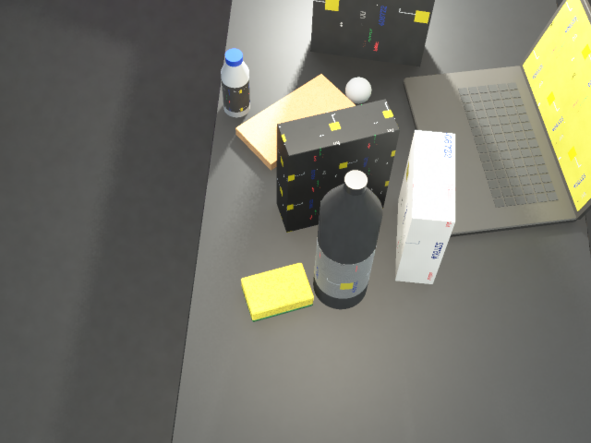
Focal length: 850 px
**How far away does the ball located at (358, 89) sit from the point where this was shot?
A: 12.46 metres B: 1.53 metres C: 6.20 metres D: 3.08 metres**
B: 1.53 metres

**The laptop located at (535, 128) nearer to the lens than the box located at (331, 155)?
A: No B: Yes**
A: No

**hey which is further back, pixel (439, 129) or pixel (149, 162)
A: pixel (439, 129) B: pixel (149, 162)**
B: pixel (149, 162)

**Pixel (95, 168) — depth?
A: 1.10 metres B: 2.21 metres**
B: 2.21 metres

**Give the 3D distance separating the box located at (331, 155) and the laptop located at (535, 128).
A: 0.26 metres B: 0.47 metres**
B: 0.47 metres

